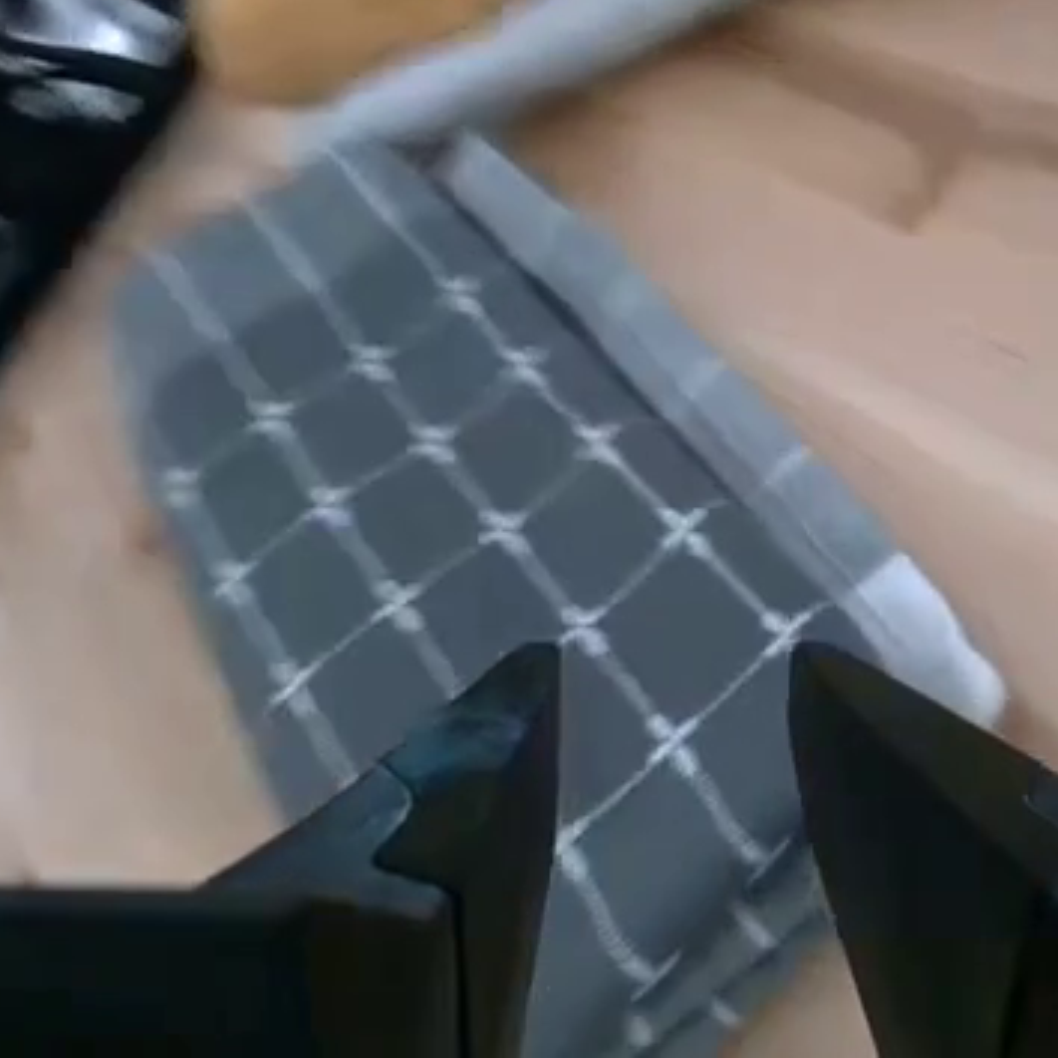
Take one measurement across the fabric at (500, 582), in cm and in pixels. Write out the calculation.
True size ≈ 14.0 cm
Endpoints: (280, 803), (695, 389)
Size in the image = √((695 - 280)² + (803 - 389)²) = 586 px
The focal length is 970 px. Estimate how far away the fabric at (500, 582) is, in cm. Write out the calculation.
Depth = focal length · true size / size in the image = 970 · 14.0 / 586 = 23.2 cm
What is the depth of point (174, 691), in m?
0.312
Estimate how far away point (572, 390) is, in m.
0.244
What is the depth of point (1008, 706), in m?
0.195
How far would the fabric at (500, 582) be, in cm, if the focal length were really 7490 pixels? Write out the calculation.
Depth = focal length · true size / size in the image = 7490 · 14.0 / 586 = 178.9 cm
